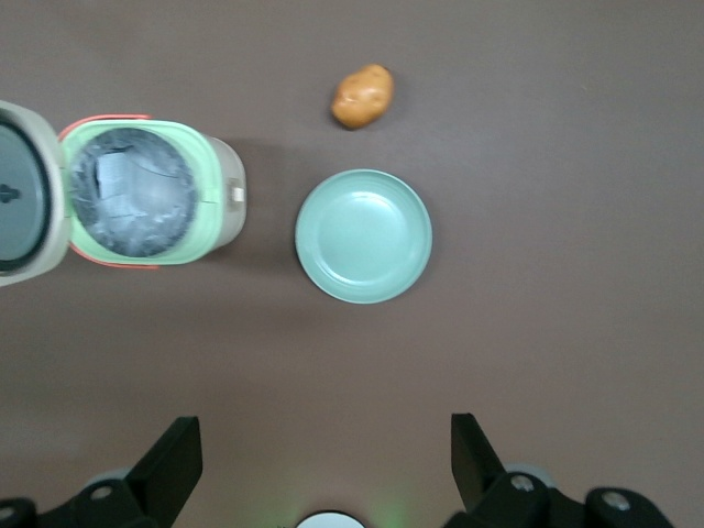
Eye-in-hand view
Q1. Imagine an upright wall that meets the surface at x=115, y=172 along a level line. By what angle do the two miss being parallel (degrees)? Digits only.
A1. 87

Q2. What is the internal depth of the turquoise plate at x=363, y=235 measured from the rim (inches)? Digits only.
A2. 0.6

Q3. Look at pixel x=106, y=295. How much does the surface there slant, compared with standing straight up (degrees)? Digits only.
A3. 90

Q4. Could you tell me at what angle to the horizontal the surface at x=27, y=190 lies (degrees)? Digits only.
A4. 42

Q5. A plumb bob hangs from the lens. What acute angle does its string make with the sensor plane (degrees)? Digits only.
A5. 80

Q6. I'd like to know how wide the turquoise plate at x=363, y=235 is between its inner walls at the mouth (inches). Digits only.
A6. 7.3

